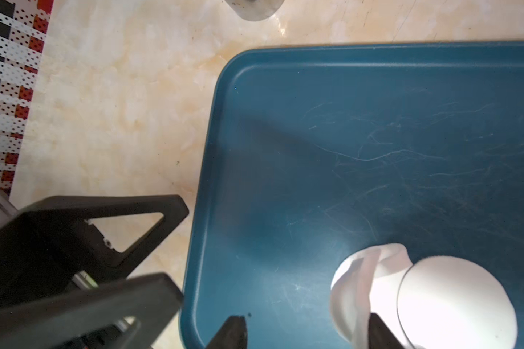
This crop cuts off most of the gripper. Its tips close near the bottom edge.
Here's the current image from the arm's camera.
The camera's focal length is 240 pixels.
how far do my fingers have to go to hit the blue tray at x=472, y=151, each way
Right: 10.8 cm, then up: 4.2 cm, then forward: 8.8 cm
